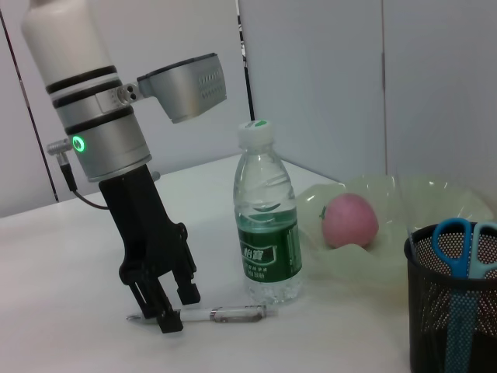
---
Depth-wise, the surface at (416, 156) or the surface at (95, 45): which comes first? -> surface at (95, 45)
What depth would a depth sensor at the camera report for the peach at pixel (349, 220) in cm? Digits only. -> 52.3
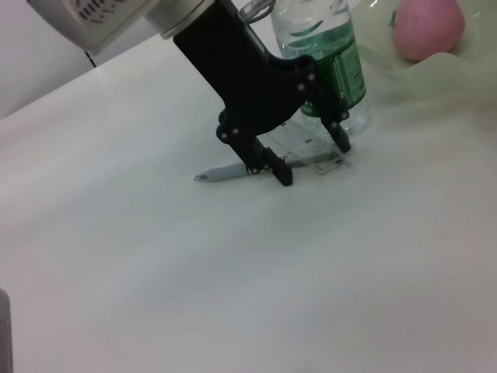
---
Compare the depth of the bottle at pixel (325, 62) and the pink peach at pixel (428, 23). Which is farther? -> pink peach
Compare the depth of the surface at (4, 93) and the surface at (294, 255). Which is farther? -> surface at (4, 93)
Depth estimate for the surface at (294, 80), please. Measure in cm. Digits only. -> 32.6
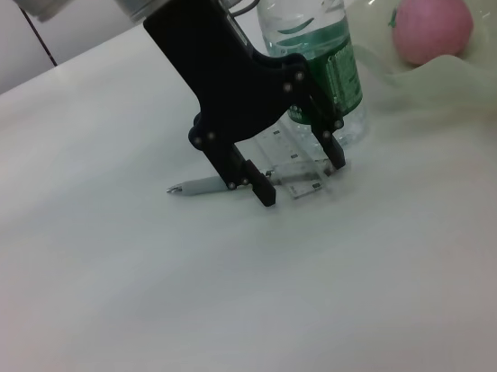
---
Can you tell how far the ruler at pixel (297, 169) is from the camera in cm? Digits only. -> 41.4
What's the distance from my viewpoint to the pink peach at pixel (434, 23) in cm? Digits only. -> 44.1
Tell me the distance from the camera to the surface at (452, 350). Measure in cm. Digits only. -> 27.3
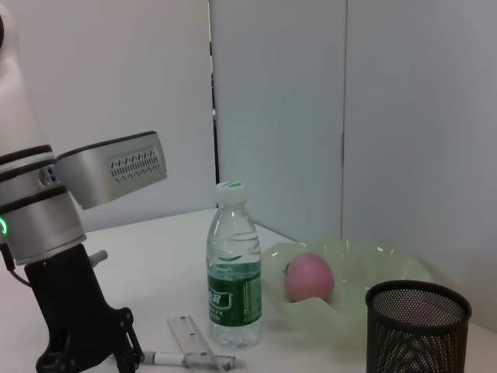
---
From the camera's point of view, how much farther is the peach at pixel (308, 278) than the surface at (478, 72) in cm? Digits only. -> 8.3
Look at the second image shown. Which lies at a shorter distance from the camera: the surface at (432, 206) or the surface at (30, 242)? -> surface at (432, 206)
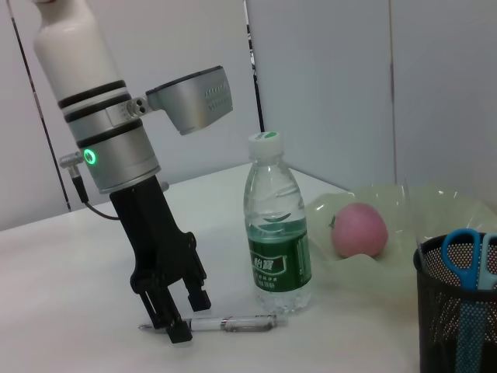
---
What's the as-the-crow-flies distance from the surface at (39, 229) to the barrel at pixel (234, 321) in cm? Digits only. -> 48.3
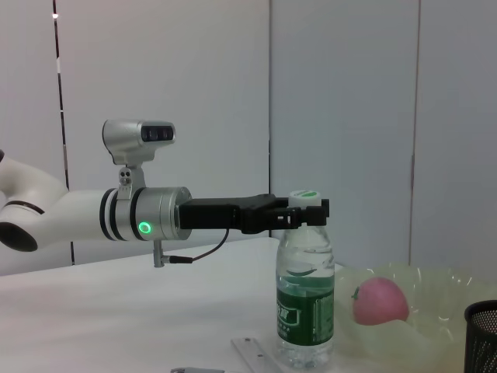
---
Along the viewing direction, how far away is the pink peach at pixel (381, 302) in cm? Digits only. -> 55.2
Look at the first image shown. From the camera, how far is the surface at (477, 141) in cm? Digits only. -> 50.6
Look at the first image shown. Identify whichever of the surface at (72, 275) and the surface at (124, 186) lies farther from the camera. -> surface at (72, 275)
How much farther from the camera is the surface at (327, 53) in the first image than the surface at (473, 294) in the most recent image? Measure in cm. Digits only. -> 11.6
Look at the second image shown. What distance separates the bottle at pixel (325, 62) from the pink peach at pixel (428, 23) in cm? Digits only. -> 12.6
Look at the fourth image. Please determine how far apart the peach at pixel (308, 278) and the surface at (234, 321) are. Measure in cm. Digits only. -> 12.3
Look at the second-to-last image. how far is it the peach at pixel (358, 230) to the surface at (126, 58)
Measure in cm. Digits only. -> 55.3
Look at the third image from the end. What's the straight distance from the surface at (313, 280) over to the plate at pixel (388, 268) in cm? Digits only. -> 11.5
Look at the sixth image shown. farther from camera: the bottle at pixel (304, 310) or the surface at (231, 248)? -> surface at (231, 248)
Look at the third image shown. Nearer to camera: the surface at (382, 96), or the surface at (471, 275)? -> surface at (471, 275)
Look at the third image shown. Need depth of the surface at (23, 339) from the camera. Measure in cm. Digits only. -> 37.6
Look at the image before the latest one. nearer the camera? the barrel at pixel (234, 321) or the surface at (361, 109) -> barrel at pixel (234, 321)
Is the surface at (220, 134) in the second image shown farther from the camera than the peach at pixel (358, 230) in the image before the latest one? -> no
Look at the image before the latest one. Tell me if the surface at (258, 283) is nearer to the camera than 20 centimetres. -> no
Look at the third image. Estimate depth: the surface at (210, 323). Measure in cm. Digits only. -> 33.5
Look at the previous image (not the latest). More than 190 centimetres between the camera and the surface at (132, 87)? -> no
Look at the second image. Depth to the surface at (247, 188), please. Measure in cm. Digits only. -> 41.2
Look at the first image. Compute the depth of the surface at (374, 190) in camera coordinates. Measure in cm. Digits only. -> 60.5
